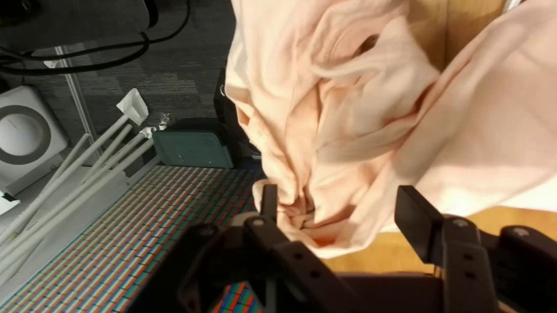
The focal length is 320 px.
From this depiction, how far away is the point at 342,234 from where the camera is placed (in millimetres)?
222

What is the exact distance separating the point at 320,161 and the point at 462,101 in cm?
8.9

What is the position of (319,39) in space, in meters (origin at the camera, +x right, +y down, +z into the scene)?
(0.024, -0.074, 0.199)

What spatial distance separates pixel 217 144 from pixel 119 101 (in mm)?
681

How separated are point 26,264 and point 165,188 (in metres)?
0.551

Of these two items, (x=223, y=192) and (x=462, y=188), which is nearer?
(x=462, y=188)

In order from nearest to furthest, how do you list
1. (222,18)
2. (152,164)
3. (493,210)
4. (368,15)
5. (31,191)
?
(368,15) < (493,210) < (222,18) < (152,164) < (31,191)

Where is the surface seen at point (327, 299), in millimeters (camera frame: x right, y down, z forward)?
(11, 33, 75)

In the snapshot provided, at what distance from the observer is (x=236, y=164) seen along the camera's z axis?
142.1 centimetres

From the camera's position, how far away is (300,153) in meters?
0.254

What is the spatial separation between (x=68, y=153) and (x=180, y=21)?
1203mm

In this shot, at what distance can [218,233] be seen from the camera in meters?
0.113

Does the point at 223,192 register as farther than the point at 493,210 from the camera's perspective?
Yes

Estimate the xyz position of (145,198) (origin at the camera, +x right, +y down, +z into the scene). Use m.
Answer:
(-0.569, 0.171, 1.356)

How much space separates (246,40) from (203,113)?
1336mm

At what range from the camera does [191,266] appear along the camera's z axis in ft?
0.330

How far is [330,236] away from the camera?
227 millimetres

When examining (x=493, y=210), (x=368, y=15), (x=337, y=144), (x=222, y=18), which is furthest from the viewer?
(x=222, y=18)

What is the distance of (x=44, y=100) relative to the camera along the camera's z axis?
5.932ft

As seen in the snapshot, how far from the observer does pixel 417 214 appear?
142 mm

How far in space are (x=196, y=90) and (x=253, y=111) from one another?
1.289 metres

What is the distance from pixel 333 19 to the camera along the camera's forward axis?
7.51 inches

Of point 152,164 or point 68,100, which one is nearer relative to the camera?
point 152,164
